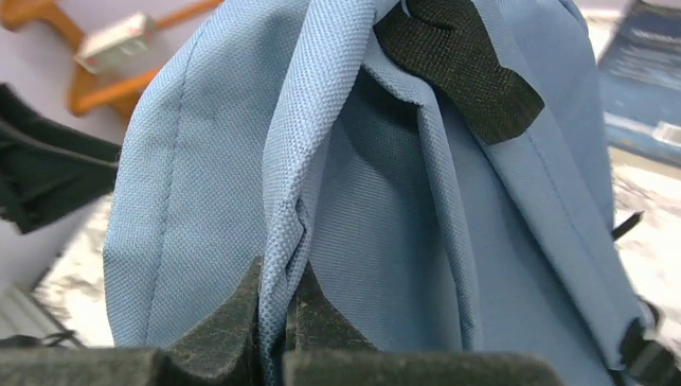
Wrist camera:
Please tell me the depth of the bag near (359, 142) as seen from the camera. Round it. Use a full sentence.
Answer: The bag near (359, 142) sits 15 centimeters from the camera.
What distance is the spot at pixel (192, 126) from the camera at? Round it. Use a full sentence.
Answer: Along the camera's viewing axis, the spot at pixel (192, 126) is 13 centimeters out.
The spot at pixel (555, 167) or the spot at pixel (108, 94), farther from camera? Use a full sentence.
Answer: Between the spot at pixel (555, 167) and the spot at pixel (108, 94), the object deeper in the scene is the spot at pixel (108, 94).
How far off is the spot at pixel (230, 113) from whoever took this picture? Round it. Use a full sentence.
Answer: The spot at pixel (230, 113) appears at a camera distance of 14 centimeters.
